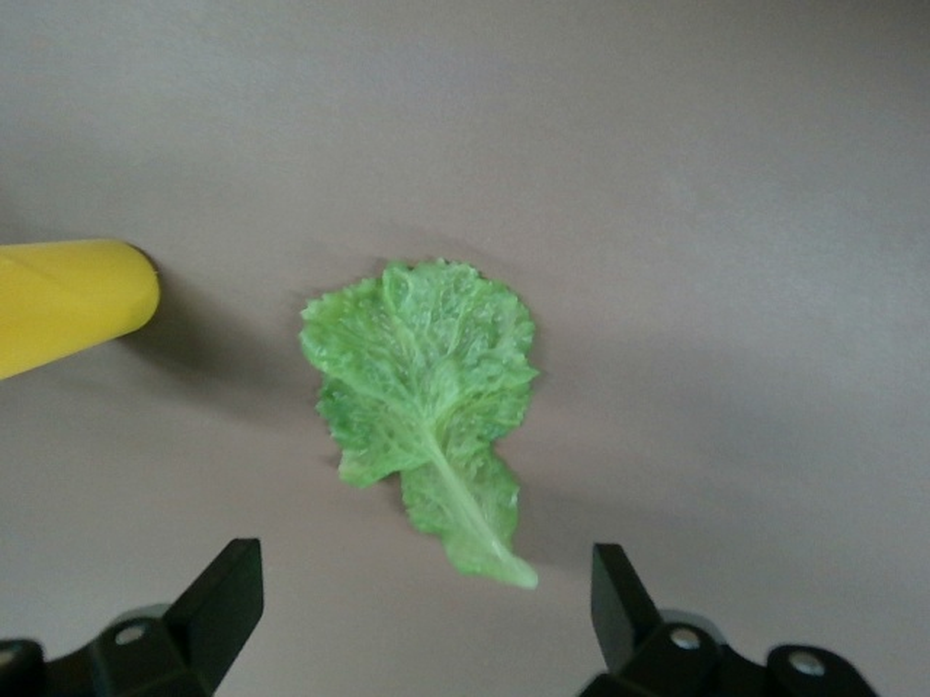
Report the vector from the camera to the leaf as three numbers in centimeters, with axes x right, y down, z forward.
Answer:
-2.5, -0.1, 27.3
If the gripper had to move its fingertip point to the yellow squeeze bottle, what x, y, z displacement in centimeters along the camera axes (x right, y down, z forward) would that be?
Answer:
-14.4, -8.1, 5.4
